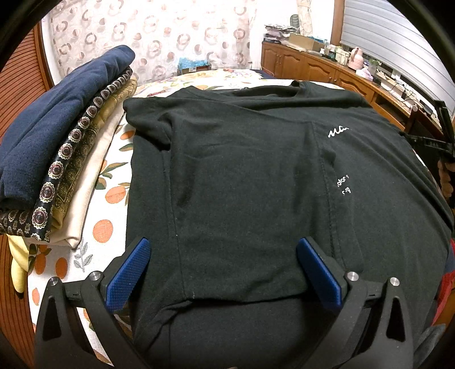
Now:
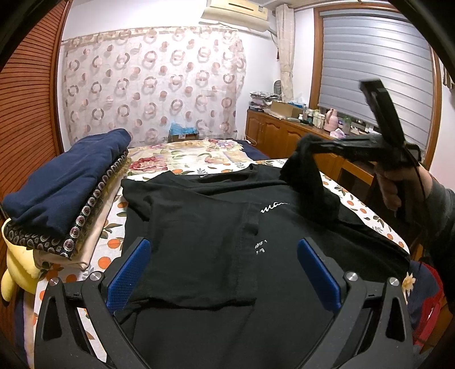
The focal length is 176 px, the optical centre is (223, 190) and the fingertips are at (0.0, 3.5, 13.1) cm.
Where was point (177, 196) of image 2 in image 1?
[212, 112]
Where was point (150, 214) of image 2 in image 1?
[172, 139]
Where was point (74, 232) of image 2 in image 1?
[46, 193]
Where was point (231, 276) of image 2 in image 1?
[323, 234]
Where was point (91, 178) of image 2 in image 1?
[74, 100]
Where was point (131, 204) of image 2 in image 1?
[139, 130]
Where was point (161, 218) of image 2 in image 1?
[192, 143]
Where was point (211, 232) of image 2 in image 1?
[277, 161]
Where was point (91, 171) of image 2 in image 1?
[74, 91]
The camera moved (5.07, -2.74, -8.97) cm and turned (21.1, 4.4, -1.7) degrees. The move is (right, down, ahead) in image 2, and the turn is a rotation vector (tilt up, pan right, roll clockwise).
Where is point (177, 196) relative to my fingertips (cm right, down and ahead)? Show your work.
Match in image 1: (212, 112)
Lens distortion: small
Corrected for the turn = (212, 112) rotated by (-21.1, -4.4, 1.7) degrees = (201, 181)
Disparity in x = 201 − 177 = 24 px
Pixels from centre = 201 − 223 = -22 px
Depth = (focal length × move right − pixels from centre × move ahead) / disparity = (176 × 5.07 − (-22) × (-8.97)) / 24 = (892.32 − 197.34) / 24 = 694.98 / 24 = 29.0 cm
Right of the camera = (x − centre x) × depth / focal length = (177 − 223) × 29.0 / 176 = -7.6 cm
Down from the camera = (y − centre y) × depth / focal length = (196 − 190) × 29.0 / 176 = 1.0 cm
Offset = (right, down, depth) − fingertips = (-7.6, 1.0, 29.0) − (0.0, 3.5, 13.1) = (-7.6, -2.5, 15.9) cm
Would closing now pinch that exact spot? no
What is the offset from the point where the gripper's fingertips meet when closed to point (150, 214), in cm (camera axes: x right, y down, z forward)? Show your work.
Match in image 1: (172, 139)
Lens distortion: too large to triangulate
Estimated depth ≈ 23.9 cm
Right of the camera ≈ -10.6 cm
Down from the camera ≈ 3.5 cm
Offset = (right, down, depth) − fingertips = (-10.6, 3.5, 23.9) − (0.0, 3.5, 13.1) = (-10.6, 0.0, 10.8) cm
Would closing now pinch that exact spot? no
